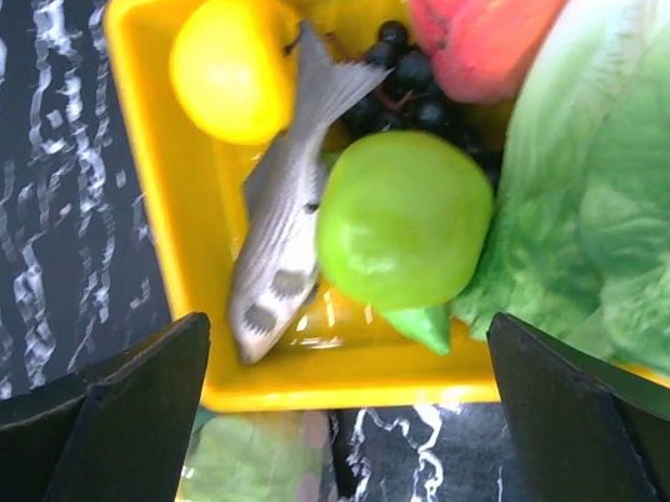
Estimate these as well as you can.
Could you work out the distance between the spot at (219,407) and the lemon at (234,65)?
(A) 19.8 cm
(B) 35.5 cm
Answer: (A) 19.8 cm
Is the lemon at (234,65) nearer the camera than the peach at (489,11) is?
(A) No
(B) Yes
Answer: (A) No
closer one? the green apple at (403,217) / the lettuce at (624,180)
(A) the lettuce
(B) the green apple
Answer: (A) the lettuce
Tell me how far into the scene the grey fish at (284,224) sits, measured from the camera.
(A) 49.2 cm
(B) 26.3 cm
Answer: (B) 26.3 cm
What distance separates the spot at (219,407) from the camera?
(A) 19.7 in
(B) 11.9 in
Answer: (B) 11.9 in
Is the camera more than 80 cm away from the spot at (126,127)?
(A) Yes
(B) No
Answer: (B) No
